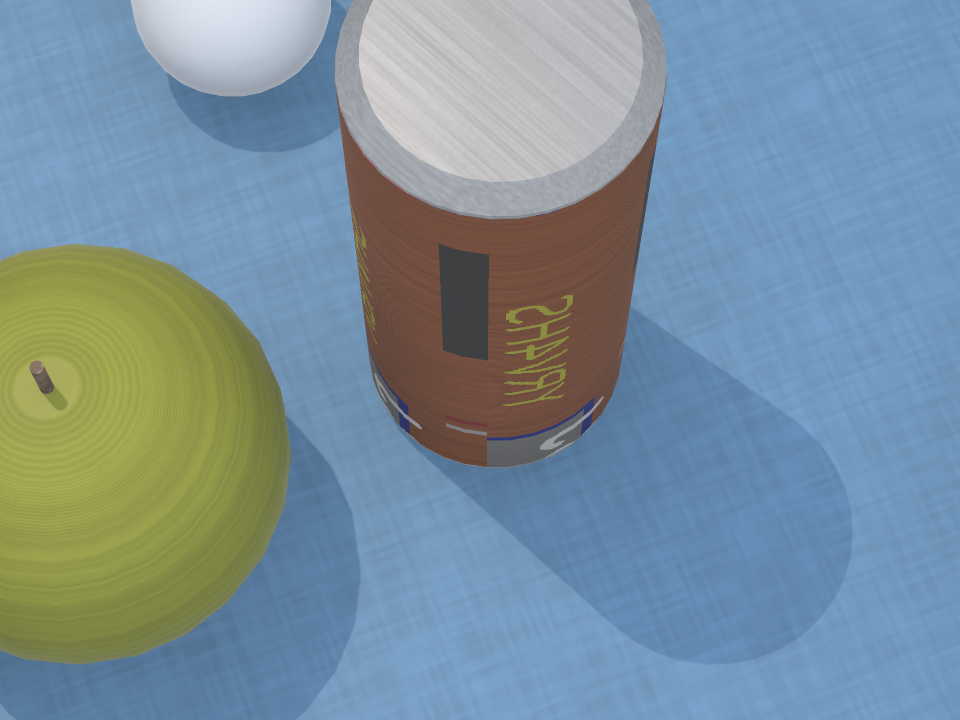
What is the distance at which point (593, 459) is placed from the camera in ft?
1.58

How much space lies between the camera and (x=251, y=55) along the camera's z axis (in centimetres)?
48.2

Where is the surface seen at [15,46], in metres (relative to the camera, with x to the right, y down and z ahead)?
(-0.104, -0.070, 0.517)

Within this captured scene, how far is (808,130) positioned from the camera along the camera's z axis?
509 millimetres

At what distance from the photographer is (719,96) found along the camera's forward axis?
512 mm

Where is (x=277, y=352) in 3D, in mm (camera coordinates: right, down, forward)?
(-43, -2, 491)

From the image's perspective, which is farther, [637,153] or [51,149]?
[51,149]

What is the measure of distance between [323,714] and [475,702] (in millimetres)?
31

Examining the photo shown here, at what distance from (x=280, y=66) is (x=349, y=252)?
4.3cm

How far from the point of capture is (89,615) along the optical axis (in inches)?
16.38

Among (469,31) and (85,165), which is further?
(85,165)

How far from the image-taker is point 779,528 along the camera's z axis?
47.7 cm

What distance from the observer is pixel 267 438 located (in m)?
0.43

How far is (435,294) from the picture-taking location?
0.40 m

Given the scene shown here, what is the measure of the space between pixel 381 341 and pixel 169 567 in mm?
61

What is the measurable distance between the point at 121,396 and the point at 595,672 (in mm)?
118

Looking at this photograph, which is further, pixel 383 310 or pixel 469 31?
pixel 383 310
